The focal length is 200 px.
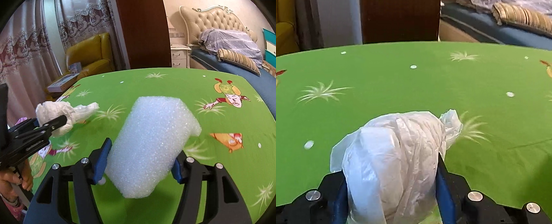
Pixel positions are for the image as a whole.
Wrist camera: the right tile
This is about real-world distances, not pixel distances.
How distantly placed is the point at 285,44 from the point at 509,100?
42.80 inches

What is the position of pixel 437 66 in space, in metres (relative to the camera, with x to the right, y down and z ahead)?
(0.040, -0.077, 0.328)

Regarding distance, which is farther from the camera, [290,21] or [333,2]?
[333,2]

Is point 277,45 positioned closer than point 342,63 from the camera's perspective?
No

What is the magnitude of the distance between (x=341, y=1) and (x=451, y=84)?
128.0 cm

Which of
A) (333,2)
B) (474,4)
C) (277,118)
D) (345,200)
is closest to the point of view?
(345,200)

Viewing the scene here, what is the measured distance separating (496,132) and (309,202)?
7.91 inches

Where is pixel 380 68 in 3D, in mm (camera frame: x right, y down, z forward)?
(-54, -72, 317)

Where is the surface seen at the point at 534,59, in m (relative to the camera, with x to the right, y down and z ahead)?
(0.281, -0.118, 0.390)

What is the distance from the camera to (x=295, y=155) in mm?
176

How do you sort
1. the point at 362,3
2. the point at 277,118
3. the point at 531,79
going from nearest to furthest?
the point at 277,118 < the point at 531,79 < the point at 362,3

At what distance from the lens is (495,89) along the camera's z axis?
0.925ft

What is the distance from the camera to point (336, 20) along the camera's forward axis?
1.256 metres

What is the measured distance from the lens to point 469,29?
1382 mm

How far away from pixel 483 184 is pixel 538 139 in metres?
0.103

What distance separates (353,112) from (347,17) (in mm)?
1302

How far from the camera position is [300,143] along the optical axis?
18.9cm

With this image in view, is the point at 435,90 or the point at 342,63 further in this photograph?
the point at 342,63

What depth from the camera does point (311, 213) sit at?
6.3 centimetres

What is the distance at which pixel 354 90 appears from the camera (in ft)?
0.875

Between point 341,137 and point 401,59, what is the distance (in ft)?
0.633

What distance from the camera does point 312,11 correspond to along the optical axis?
125.0cm

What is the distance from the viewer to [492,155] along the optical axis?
0.189 m
